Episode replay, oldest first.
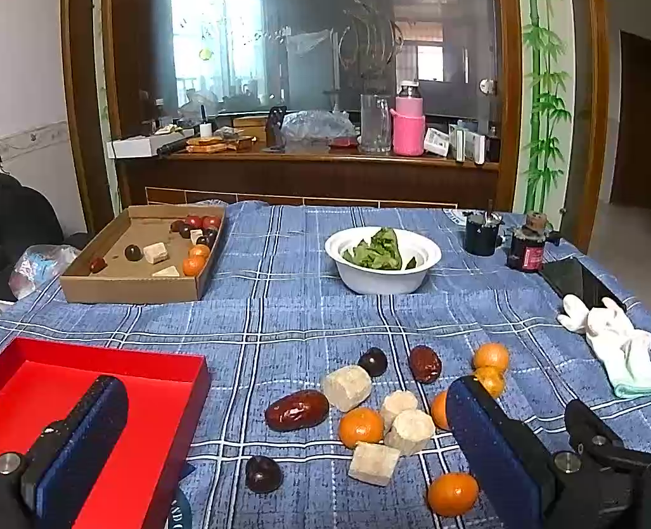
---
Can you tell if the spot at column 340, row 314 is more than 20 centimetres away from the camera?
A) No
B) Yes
B)

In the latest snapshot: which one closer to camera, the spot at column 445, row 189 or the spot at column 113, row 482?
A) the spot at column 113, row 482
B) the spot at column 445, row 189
A)

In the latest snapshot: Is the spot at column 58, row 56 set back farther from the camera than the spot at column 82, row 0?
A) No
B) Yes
B)

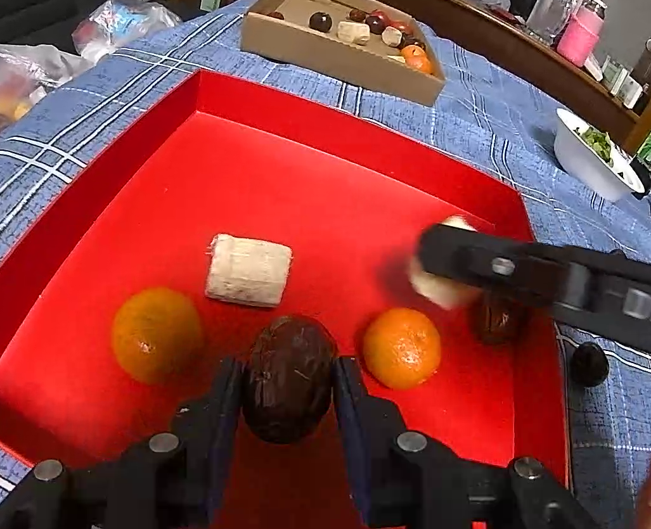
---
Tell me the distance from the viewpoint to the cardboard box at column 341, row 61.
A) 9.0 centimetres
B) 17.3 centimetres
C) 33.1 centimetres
C)

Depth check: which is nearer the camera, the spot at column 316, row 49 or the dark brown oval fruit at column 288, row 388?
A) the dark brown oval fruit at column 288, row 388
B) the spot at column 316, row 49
A)

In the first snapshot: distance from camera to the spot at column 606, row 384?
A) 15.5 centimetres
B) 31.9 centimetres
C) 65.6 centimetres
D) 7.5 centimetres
B)

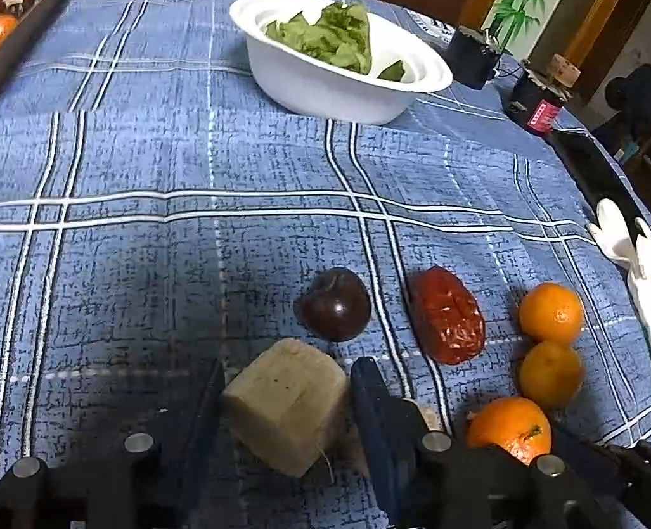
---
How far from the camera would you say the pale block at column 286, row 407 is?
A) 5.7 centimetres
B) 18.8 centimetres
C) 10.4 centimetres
C)

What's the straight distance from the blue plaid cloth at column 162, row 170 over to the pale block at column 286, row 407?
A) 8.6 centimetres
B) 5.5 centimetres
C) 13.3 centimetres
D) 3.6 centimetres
C)

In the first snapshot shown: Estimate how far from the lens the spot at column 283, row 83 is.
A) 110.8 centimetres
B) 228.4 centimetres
A)

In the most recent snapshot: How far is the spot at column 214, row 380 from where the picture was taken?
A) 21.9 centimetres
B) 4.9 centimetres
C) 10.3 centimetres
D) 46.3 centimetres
C)

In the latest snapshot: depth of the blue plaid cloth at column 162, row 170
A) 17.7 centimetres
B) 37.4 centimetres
A)

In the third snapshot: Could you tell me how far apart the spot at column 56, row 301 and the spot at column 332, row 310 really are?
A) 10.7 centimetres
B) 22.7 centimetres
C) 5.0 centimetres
A)

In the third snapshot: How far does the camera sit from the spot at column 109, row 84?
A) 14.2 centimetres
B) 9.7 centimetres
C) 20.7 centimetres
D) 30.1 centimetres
C)

